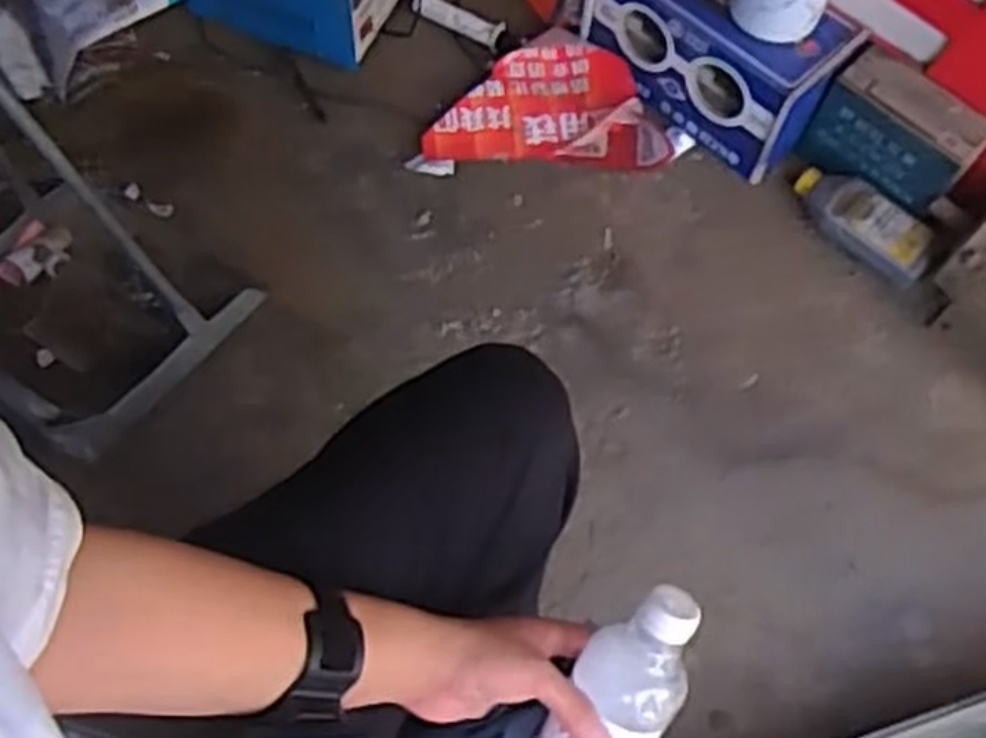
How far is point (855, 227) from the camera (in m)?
1.353
